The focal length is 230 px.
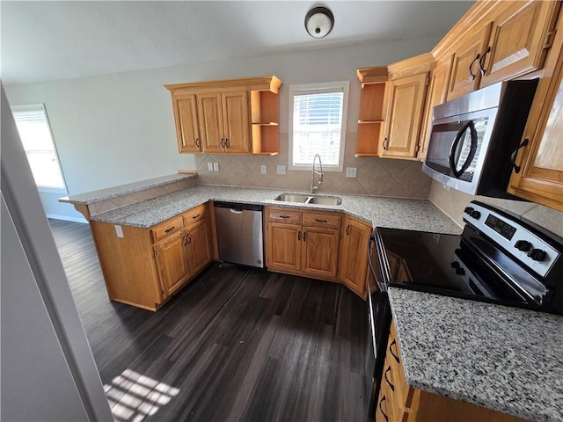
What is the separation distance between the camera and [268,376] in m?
1.59

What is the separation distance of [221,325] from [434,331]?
5.60ft

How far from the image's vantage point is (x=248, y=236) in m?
2.70

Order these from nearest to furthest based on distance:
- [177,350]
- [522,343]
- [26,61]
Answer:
[522,343] < [177,350] < [26,61]

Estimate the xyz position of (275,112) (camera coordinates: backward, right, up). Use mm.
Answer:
(-2859, -72, 1240)

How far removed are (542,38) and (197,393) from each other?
7.97 feet

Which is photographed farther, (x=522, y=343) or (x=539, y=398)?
(x=522, y=343)

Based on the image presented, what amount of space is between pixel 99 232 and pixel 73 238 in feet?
8.57

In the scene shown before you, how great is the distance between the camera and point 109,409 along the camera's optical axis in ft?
1.88

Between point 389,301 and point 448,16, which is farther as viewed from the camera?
point 448,16

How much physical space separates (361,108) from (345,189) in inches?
36.8

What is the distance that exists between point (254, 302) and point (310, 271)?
71cm

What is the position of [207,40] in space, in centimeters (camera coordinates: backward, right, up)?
(-261, -85, 195)

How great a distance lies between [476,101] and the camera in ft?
3.37

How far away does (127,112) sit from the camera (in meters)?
3.54

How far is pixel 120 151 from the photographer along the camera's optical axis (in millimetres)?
3783

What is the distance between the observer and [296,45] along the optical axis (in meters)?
2.52

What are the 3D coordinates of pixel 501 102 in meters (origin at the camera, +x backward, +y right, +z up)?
(-0.87, 0.84, 0.42)

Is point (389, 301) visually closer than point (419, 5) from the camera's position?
Yes

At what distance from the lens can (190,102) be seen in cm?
276

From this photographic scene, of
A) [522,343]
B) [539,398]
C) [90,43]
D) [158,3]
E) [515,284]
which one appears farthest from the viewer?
[90,43]

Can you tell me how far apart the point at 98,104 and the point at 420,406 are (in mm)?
5045

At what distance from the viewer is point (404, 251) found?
1.42m
